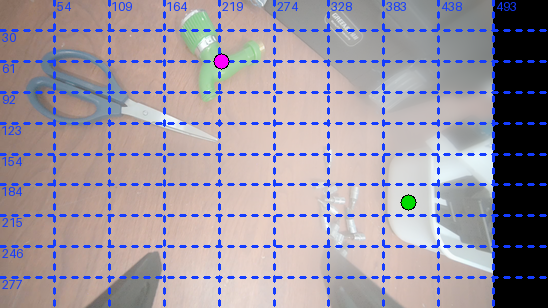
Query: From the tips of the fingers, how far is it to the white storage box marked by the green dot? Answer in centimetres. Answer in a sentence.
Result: I'd put it at 30 cm.
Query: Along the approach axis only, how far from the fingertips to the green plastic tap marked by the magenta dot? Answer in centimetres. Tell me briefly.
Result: Roughly 16 cm.
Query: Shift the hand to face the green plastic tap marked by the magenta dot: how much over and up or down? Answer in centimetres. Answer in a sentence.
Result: Move 2 cm left and 9 cm up.
